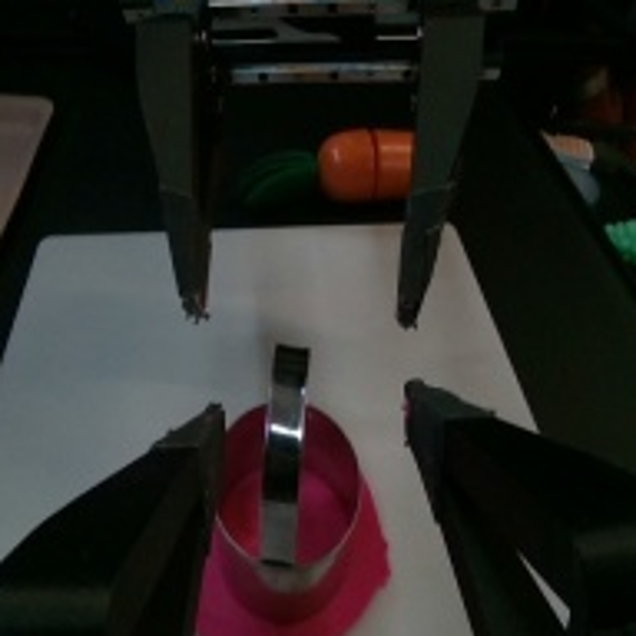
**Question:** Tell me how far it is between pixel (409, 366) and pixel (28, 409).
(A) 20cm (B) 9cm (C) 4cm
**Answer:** A

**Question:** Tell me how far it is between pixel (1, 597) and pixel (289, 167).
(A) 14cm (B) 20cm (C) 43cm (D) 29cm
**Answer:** D

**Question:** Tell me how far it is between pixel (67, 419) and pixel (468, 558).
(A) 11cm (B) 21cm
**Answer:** B

